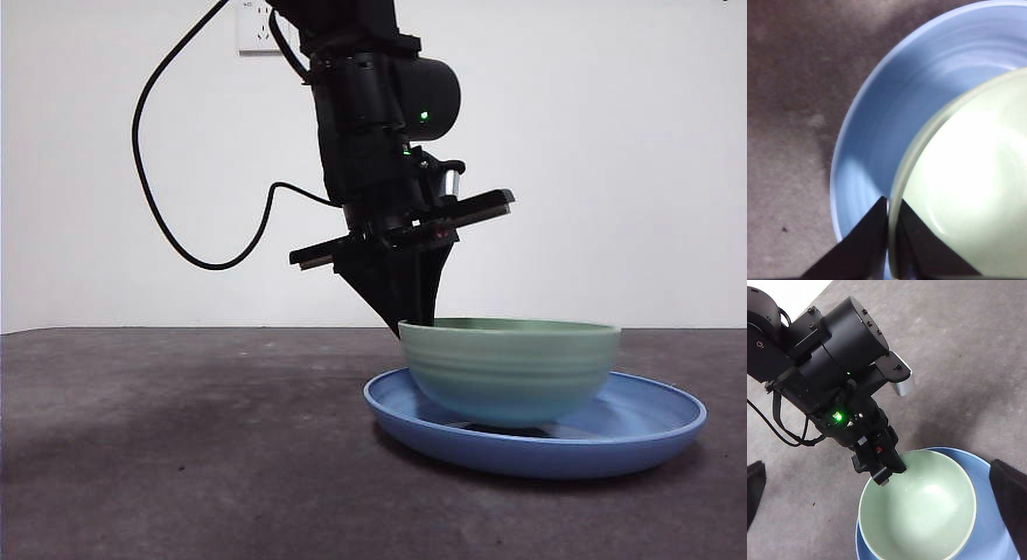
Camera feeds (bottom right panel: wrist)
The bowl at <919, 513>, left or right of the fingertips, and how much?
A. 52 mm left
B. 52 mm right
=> B. 52 mm right
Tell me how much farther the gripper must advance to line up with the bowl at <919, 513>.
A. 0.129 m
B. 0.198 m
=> B. 0.198 m
